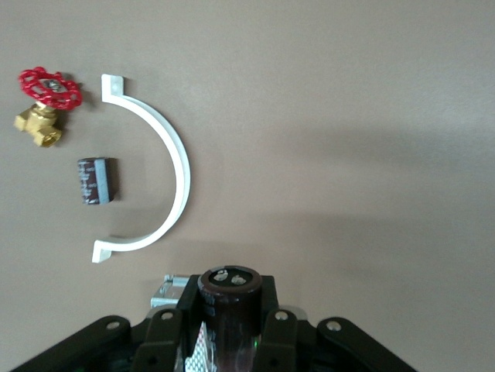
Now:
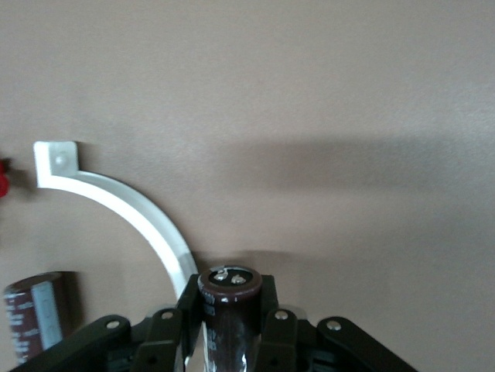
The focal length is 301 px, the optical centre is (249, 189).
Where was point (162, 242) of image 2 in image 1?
[170, 142]
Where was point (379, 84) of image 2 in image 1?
[308, 60]
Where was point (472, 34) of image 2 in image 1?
[365, 35]
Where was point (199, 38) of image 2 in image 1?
[203, 19]
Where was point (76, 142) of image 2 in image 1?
[123, 77]
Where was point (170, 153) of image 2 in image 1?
[180, 90]
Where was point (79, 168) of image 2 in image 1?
[123, 93]
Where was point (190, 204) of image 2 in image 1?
[189, 122]
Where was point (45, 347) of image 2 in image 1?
[100, 196]
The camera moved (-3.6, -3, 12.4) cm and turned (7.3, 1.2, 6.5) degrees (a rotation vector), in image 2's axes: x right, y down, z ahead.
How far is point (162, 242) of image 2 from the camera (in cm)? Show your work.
In image 1: (170, 142)
Lens distortion: small
Without the rotation = (170, 142) rotated by (-7.3, -1.2, -6.5) degrees = (161, 190)
Parallax in y = 190 - 242 = -52 px
Pixels from centre = 190 - 189 = 1 px
Depth = (focal length * move down - pixels from centre * move ahead) / parallax = (301 * (-3) - 1 * 12.4) / (-52) = (-903 - 12.4) / (-52) = -915.4 / (-52) = 17.6 cm
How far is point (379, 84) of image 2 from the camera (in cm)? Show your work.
In image 1: (308, 60)
Lens distortion: small
Without the rotation = (308, 60) rotated by (-7.3, -1.2, -6.5) degrees = (287, 98)
Parallax in x = 287 - 379 = -92 px
Pixels from centre = 287 - 249 = 38 px
Depth = (focal length * move right - pixels from centre * move ahead) / parallax = (301 * (-3.6) - 38 * 12.4) / (-92) = (-1083.6 - 471.2) / (-92) = -1554.8 / (-92) = 16.9 cm
